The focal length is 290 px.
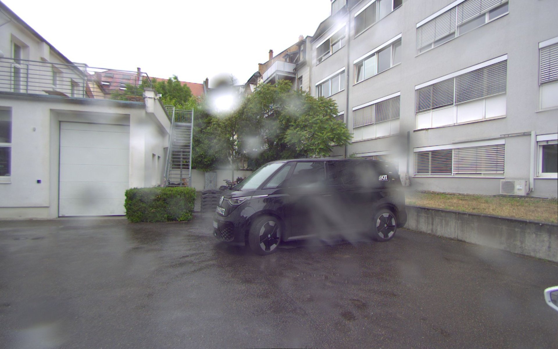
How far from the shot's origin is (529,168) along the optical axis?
10.00m

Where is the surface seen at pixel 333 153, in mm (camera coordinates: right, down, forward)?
(3947, -1697, 21538)

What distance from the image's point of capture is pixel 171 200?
352 inches

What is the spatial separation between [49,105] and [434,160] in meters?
18.2

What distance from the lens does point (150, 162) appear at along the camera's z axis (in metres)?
13.3

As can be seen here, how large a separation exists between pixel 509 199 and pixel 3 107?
1683 centimetres

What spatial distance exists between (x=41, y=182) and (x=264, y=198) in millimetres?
8768

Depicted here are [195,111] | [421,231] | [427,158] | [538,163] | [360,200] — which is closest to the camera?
[360,200]

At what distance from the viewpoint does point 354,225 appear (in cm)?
642

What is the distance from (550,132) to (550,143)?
2281mm

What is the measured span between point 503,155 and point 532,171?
1.06 metres

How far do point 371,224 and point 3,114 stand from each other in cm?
1250

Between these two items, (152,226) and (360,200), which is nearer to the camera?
(360,200)

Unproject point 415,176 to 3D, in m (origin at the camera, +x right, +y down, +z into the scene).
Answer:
(6.85, -0.01, 14.55)

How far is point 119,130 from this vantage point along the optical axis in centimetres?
1091

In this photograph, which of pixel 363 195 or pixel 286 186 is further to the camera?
pixel 363 195

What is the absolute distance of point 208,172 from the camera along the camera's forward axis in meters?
21.6

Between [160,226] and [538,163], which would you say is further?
[538,163]

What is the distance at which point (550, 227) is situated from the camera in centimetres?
516

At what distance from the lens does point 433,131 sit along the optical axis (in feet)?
44.7

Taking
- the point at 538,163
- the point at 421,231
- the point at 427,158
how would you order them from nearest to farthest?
the point at 421,231 < the point at 538,163 < the point at 427,158

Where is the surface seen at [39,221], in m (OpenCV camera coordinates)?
(-7.24, 1.29, 8.58)

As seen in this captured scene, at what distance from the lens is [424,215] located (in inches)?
299
